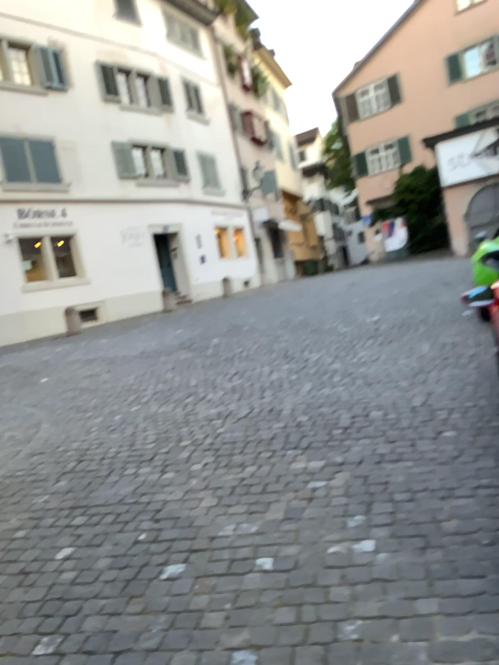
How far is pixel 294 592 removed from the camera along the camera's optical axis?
214 centimetres

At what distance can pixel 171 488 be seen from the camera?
3404 millimetres

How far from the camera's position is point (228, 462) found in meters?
3.66

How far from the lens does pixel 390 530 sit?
8.00 ft

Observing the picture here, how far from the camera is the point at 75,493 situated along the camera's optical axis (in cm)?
361

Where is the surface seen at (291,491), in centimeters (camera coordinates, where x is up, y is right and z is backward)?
(-92, 24, -303)

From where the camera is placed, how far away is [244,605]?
2.13 metres

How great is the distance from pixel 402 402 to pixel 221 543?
2044 millimetres

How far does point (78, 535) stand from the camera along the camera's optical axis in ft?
9.86

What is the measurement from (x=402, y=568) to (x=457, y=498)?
614 mm

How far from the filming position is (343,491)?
2902mm

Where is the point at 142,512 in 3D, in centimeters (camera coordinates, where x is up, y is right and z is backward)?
(-107, -61, -314)

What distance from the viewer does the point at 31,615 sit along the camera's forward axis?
7.66ft

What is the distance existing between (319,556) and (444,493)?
29.6 inches

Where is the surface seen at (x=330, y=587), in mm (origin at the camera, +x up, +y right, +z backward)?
(-1021, 319, -2125)

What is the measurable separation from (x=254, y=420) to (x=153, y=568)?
2030 millimetres
